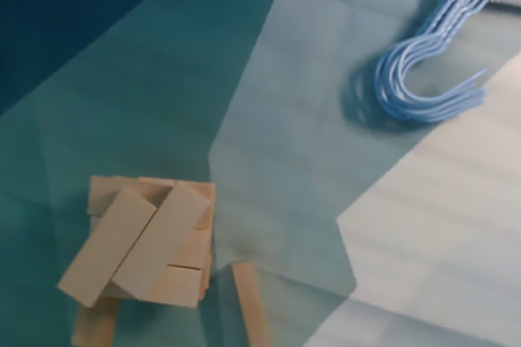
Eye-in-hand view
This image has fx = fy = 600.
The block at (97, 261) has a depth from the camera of 0.369 meters.
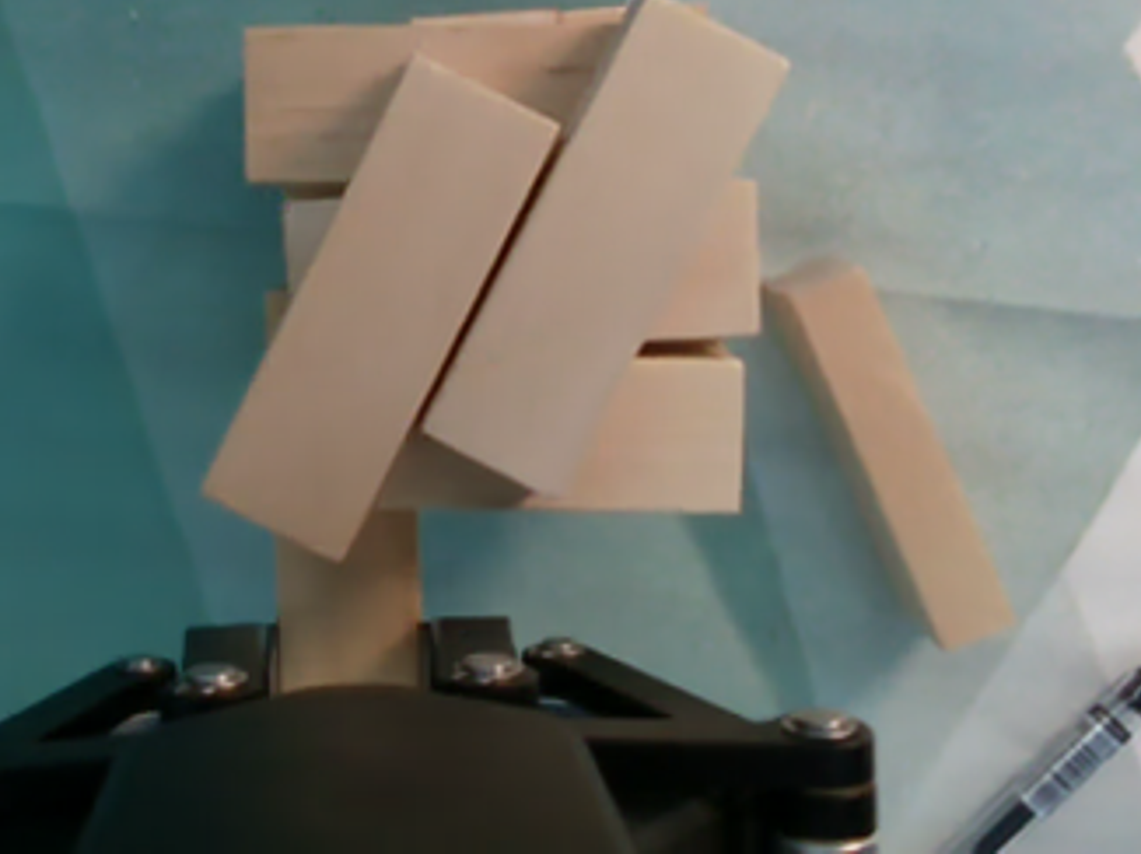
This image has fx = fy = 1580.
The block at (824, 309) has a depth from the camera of 0.303 meters.
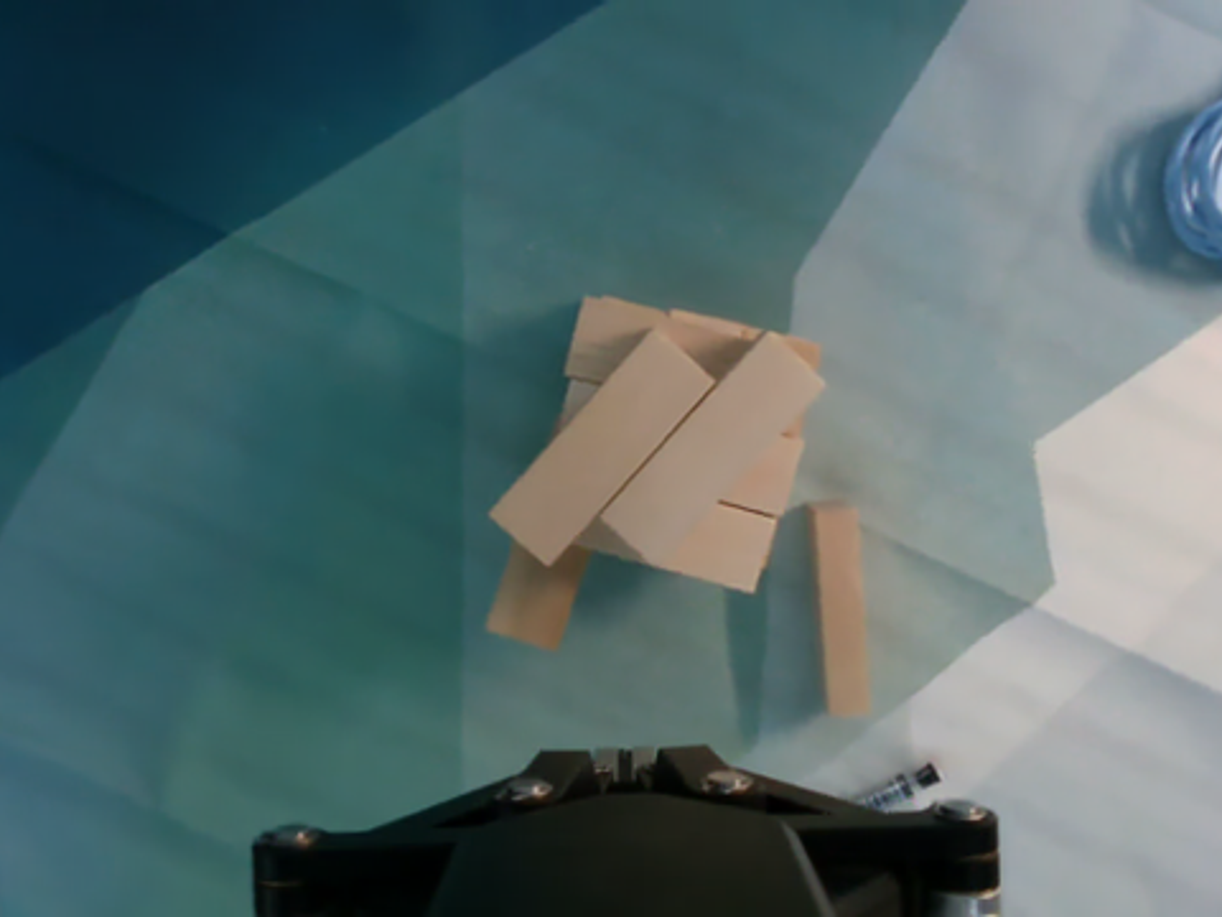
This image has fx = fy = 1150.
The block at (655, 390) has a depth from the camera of 0.341 meters.
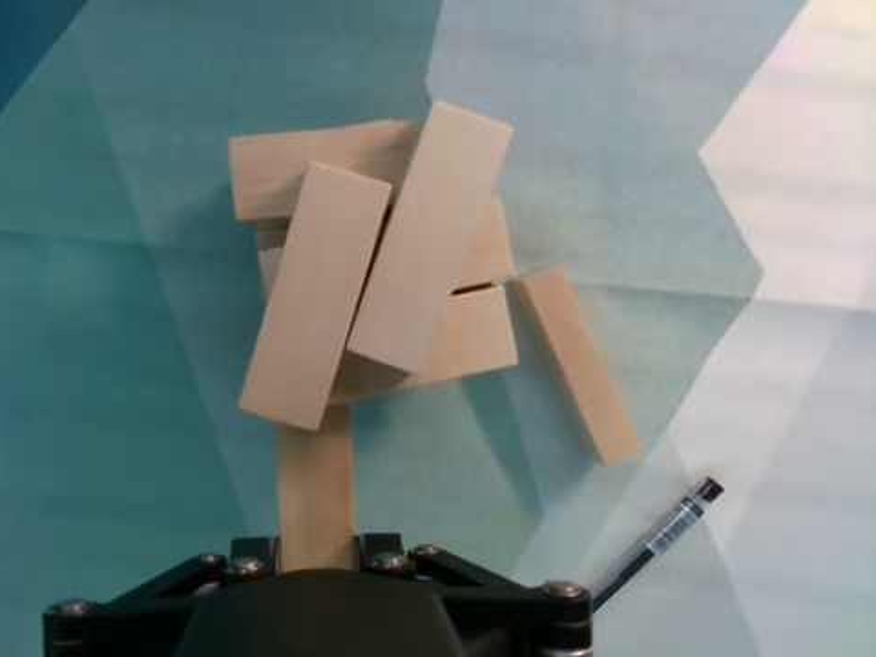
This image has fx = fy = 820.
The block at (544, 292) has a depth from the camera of 0.302 meters.
